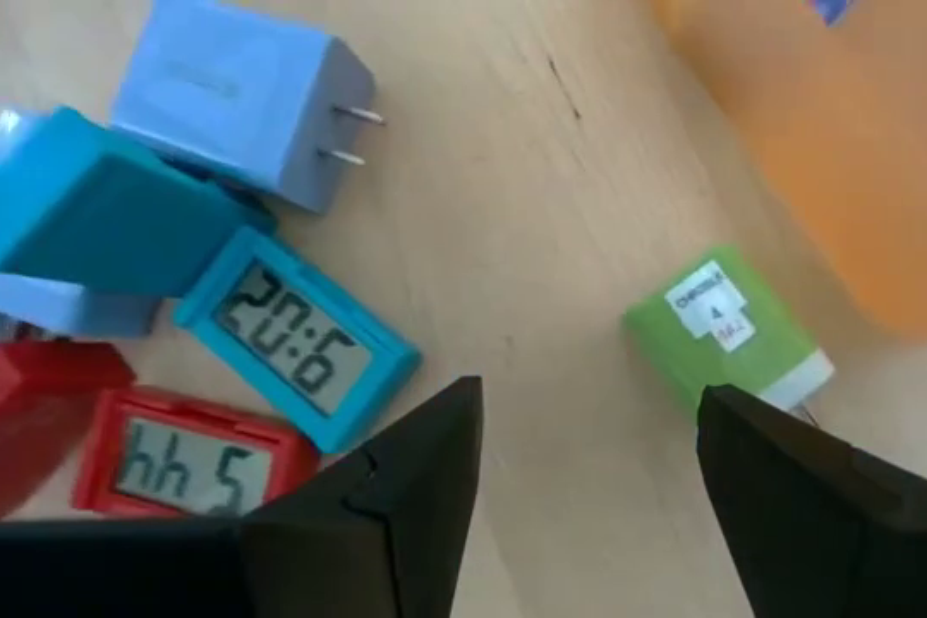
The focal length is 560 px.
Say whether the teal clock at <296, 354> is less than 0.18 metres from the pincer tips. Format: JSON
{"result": true}
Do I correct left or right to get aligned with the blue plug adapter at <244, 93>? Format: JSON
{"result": "left"}
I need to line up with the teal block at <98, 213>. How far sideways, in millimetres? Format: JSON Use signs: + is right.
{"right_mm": -106}
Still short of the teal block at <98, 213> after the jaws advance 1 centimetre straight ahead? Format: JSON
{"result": true}
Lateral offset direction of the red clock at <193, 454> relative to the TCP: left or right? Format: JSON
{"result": "left"}
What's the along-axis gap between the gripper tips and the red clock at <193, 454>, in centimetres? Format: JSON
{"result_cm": 3.0}
